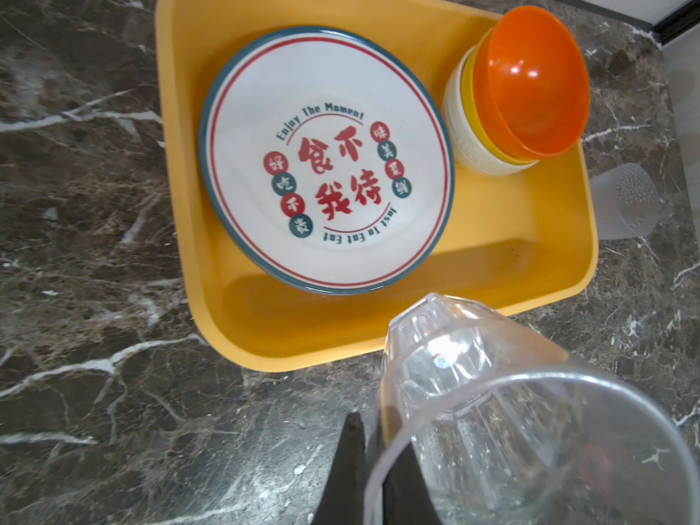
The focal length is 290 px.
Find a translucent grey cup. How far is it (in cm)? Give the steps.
Position in the image: (622, 204)
Opposite edges: (621, 165), (633, 237)
Size in pixels = sqrt((633 - 621)^2 + (237 - 165)^2) = 73 px
True size ≈ 7.1 cm
Depth = focal length * true size / size in pixels = 290 * 7.1 / 73 = 28.2 cm
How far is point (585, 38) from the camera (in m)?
0.434
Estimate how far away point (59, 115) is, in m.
0.207
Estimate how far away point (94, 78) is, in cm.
21.6
